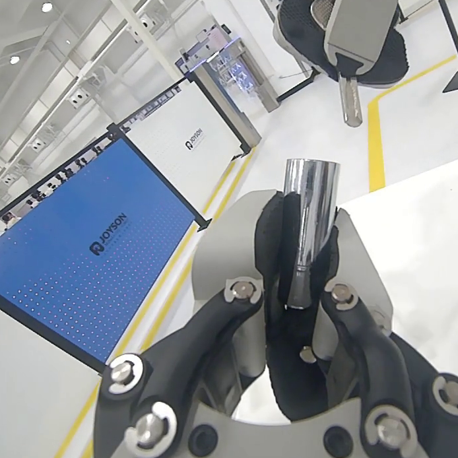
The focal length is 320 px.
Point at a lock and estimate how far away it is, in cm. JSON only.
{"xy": [311, 208], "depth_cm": 10.1}
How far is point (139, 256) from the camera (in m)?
2.427
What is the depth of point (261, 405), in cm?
43.1
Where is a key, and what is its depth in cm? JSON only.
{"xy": [349, 99], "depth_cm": 12.3}
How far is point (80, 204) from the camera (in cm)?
216.6
